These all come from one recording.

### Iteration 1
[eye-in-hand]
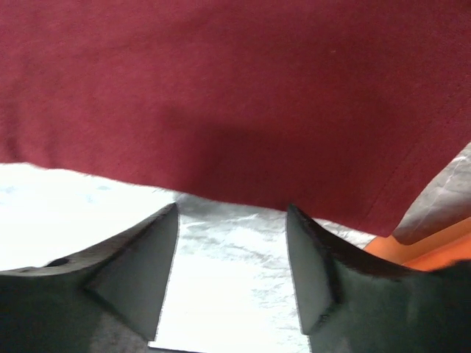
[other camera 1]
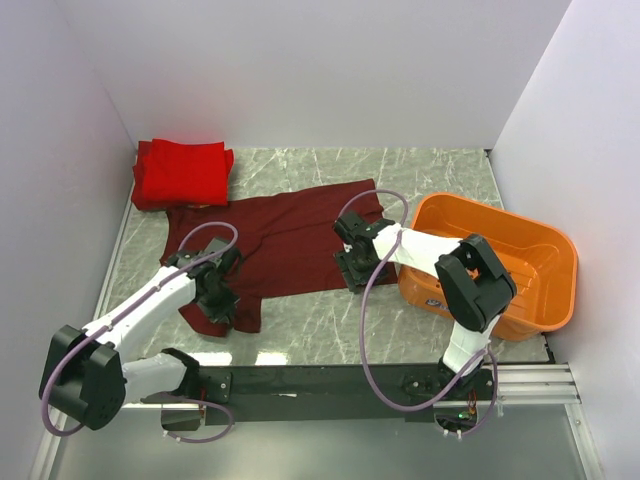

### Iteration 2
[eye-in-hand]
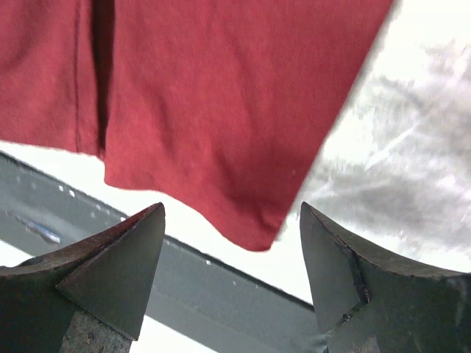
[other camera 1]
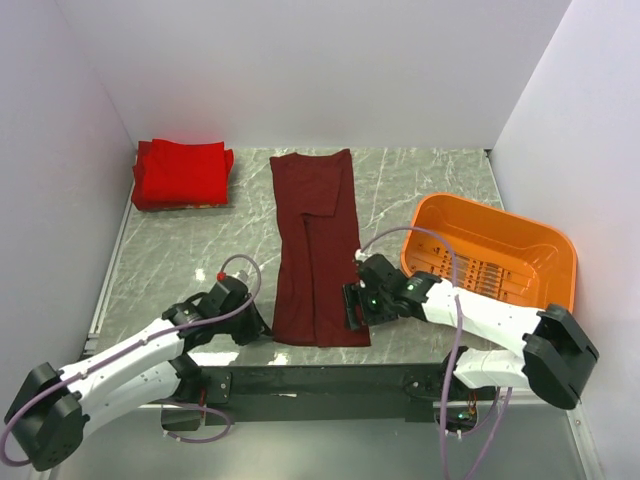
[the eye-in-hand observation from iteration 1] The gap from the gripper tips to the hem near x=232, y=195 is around 8 mm.
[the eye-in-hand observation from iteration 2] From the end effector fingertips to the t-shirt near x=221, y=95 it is 63 mm.
